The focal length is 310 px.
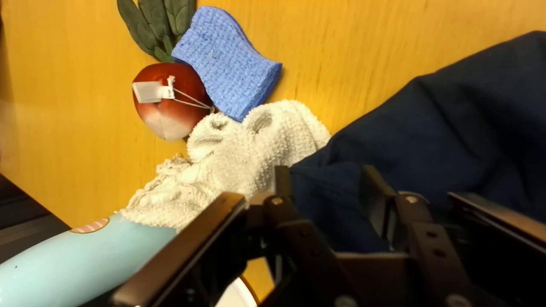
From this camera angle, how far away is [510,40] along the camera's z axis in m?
0.180

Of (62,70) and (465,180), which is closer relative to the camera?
(465,180)

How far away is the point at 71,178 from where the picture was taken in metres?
0.592

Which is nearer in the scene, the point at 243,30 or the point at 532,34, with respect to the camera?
the point at 532,34

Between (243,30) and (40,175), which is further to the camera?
(40,175)

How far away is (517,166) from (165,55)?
337 mm

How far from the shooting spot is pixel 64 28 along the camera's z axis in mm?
503

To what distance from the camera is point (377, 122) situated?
210mm

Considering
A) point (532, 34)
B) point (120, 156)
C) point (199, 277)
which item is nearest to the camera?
point (199, 277)

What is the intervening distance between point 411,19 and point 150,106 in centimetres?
22.4

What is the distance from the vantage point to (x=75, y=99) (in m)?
0.522

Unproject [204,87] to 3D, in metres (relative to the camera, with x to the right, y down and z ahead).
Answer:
(-0.067, -0.065, 0.307)

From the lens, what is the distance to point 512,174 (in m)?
0.179

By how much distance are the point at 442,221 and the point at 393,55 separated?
15.0 centimetres

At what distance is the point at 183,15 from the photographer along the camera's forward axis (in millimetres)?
332

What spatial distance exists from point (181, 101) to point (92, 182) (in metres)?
0.355

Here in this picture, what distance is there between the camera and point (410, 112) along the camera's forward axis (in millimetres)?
199

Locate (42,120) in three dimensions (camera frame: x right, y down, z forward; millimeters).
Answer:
(-455, -67, 619)

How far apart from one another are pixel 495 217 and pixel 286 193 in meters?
0.077

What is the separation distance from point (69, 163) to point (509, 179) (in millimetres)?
653

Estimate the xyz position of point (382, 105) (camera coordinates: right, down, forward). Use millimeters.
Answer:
(75, -33, 214)

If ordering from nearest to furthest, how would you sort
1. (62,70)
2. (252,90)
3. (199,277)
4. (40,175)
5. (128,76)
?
1. (199,277)
2. (252,90)
3. (128,76)
4. (62,70)
5. (40,175)

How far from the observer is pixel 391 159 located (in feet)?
0.670
